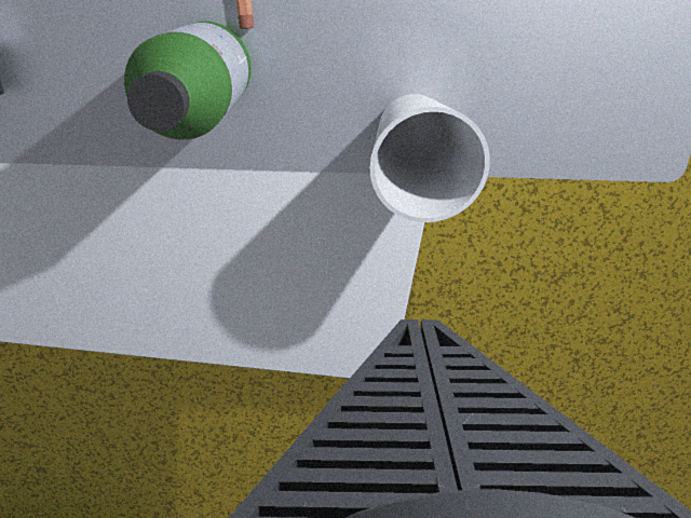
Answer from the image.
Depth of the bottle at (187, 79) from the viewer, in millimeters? Close to 321 millimeters.
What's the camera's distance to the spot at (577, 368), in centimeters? Roughly 140.3 centimeters from the viewpoint.
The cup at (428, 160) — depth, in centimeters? I'd estimate 45.3 centimeters.
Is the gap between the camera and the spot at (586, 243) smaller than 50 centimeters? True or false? False.
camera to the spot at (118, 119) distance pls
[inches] Estimated at 17.8 inches.
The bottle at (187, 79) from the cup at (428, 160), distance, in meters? Somewhere around 0.203 meters.
